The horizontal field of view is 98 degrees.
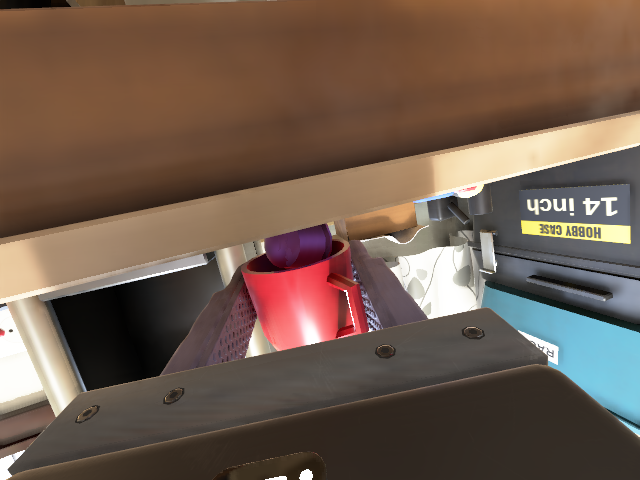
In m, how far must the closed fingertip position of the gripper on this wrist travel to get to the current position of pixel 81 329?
0.205

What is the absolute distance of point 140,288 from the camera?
0.291m

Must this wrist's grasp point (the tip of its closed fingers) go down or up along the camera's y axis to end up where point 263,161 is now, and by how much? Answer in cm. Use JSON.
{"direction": "up", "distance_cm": 5.0}

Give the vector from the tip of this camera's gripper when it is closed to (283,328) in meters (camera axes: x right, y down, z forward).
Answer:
(-0.007, 0.025, -0.045)

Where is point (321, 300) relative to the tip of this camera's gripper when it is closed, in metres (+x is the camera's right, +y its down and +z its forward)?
(0.012, 0.010, -0.049)

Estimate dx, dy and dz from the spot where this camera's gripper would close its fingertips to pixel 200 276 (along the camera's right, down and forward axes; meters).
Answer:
(-0.115, 0.020, 0.112)

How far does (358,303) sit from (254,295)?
54 millimetres

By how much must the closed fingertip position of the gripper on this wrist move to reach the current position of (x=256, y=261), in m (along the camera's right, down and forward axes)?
(-0.027, -0.006, -0.014)

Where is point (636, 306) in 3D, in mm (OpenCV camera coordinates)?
(379, 80, 336)

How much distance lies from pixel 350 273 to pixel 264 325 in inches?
2.09

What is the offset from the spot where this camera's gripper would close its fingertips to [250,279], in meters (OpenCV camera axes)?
(-0.023, 0.001, -0.045)

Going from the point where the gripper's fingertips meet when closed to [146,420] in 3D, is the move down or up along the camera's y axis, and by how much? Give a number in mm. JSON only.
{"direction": "down", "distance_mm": 20}

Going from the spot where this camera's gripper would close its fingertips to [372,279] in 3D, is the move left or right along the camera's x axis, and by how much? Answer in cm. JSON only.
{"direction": "right", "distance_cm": 3.4}

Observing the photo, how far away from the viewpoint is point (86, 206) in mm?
97

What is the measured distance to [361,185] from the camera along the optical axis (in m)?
0.094

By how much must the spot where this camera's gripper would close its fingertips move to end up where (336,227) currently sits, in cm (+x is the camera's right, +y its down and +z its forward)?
(4.0, -4.0, 29.8)

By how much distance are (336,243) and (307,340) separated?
6.0cm

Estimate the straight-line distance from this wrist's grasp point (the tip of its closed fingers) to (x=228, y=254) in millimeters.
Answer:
57

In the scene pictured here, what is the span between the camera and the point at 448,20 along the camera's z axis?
0.128 metres

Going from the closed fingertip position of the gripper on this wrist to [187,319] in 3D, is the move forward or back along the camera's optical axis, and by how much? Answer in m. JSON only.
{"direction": "forward", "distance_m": 0.117}
